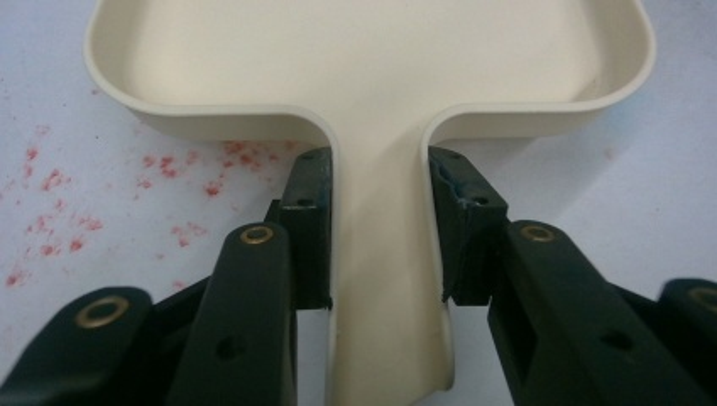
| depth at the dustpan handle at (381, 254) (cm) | 9.9 |
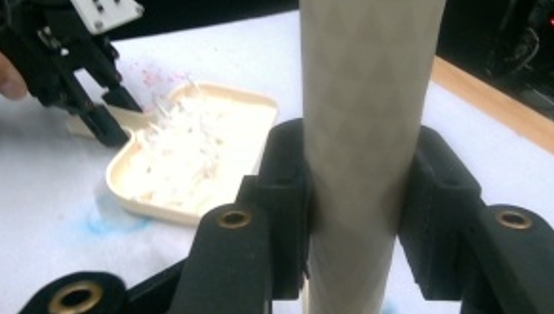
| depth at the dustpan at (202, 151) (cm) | 37.5 |
